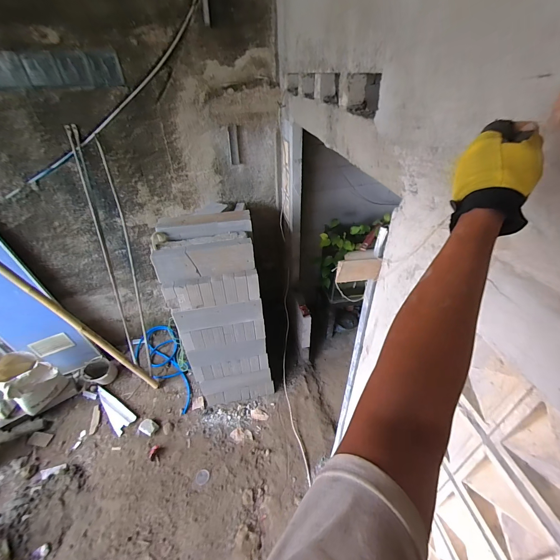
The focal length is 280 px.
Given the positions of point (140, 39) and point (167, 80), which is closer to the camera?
point (140, 39)

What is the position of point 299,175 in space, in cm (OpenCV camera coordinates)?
(14.5, -79.7, 213.3)

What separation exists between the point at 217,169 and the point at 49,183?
1.214 meters

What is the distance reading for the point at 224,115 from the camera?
7.143 ft

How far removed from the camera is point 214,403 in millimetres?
2523

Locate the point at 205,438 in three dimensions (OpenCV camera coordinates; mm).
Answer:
(-628, 1328, 2354)

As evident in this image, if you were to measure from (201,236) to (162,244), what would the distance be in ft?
0.768

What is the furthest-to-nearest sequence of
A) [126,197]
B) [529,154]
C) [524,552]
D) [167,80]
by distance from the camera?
[126,197]
[167,80]
[524,552]
[529,154]

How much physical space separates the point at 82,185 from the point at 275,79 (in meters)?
1.664

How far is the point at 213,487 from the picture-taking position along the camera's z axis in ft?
6.673

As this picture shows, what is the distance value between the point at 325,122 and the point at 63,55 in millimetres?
1711

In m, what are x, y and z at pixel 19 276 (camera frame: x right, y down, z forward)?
(-1.943, -0.024, 2.091)

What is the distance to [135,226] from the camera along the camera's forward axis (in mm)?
2410

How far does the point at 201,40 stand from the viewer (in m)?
1.870

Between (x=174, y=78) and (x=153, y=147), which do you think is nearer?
(x=174, y=78)

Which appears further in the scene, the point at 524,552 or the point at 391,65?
the point at 391,65

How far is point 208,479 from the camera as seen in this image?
2061mm

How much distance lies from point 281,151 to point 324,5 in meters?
1.183

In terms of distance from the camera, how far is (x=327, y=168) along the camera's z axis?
8.031 feet

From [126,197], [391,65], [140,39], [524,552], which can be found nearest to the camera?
[524,552]

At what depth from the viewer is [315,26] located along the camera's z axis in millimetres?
1251

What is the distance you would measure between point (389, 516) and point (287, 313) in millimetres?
2490

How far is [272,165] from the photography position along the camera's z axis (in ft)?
8.305
